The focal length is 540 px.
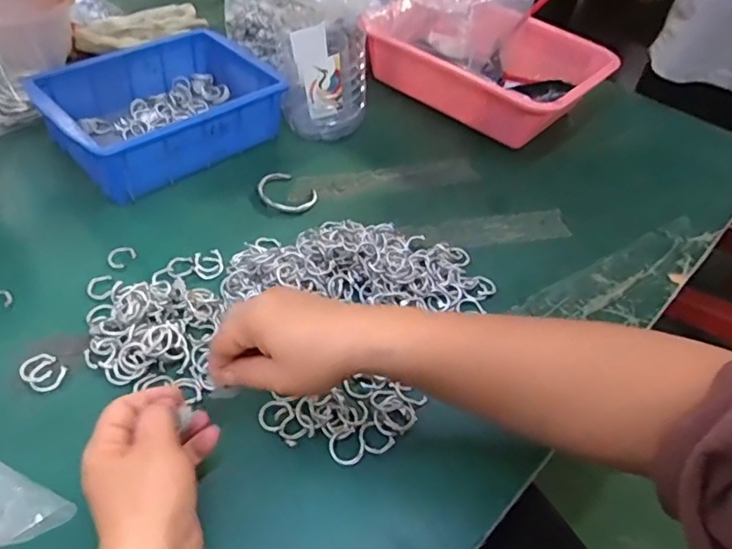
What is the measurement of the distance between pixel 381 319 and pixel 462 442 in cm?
14.1

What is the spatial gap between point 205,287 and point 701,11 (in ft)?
2.494

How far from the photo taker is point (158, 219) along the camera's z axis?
21.45 inches

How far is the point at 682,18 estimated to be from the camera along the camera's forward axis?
0.807 metres

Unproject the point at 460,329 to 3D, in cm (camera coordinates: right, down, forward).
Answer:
(5.6, 3.4, 33.1)

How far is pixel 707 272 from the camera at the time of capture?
4.769 ft

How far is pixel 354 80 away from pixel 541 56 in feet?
0.962

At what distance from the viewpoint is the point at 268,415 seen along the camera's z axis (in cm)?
40.1

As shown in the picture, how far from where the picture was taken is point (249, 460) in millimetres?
373

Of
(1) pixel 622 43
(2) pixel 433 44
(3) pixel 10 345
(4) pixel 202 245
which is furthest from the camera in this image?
(1) pixel 622 43

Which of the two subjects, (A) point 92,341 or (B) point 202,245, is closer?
(A) point 92,341

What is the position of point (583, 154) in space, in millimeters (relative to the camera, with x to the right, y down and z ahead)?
(291, -161, 755)

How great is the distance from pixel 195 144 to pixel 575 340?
42.2cm

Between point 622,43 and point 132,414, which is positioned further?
point 622,43

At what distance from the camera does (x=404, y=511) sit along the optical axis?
0.371 metres

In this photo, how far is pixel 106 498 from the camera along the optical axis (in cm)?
27.1

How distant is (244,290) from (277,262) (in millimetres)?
38

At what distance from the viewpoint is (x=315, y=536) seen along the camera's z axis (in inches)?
13.67

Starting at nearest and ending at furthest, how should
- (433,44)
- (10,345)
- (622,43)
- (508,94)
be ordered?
1. (10,345)
2. (508,94)
3. (433,44)
4. (622,43)

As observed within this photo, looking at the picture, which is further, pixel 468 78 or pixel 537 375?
pixel 468 78

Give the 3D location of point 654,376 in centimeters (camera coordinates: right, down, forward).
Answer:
(16.0, 5.7, 31.4)

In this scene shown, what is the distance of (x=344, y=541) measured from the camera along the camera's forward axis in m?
0.348

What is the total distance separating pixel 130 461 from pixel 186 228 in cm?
29.7
